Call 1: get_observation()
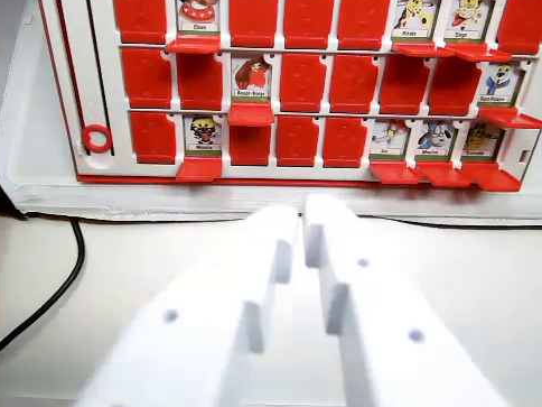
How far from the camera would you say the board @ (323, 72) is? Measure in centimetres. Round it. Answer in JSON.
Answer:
{"value_cm": 23}
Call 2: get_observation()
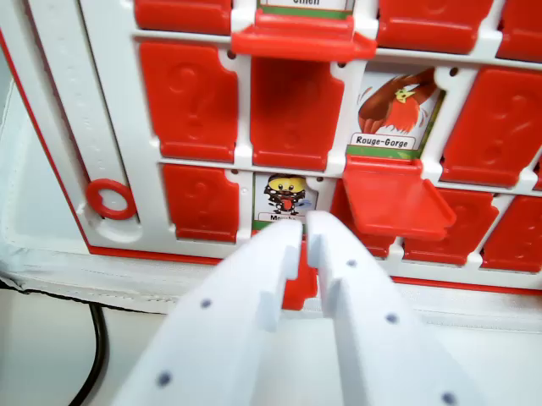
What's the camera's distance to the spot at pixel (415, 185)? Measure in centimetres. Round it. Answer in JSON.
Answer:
{"value_cm": 9}
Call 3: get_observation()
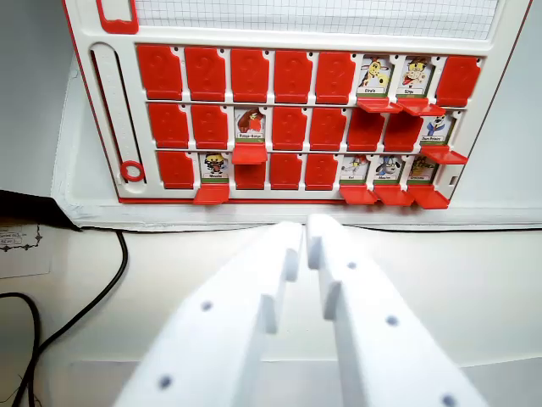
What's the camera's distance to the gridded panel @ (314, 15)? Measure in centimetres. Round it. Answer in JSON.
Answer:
{"value_cm": 20}
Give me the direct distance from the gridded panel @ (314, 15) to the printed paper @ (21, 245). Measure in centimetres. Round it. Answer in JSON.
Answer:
{"value_cm": 32}
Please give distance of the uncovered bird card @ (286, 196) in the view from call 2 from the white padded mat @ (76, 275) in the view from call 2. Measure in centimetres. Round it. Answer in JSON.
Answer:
{"value_cm": 11}
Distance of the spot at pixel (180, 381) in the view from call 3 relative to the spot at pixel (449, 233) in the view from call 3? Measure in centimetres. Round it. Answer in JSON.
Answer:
{"value_cm": 32}
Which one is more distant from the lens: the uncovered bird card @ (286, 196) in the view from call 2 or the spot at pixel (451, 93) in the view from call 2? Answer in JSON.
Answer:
{"value": "uncovered bird card @ (286, 196) in the view from call 2"}
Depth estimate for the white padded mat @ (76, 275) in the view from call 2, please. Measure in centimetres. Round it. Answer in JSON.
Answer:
{"value_cm": 14}
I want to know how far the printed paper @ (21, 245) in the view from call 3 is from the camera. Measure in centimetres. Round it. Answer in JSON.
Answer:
{"value_cm": 27}
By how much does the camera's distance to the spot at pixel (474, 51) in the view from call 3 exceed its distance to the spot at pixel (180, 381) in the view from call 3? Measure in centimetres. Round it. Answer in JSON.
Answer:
{"value_cm": 17}
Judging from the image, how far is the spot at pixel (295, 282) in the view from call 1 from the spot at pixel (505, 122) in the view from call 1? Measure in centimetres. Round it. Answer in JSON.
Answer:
{"value_cm": 17}
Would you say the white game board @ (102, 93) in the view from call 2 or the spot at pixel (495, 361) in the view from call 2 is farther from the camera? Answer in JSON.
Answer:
{"value": "spot at pixel (495, 361) in the view from call 2"}
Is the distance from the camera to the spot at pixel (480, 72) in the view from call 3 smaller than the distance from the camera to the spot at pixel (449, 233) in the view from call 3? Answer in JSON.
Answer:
{"value": true}
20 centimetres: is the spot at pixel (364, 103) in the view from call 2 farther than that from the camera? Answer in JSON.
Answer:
{"value": false}
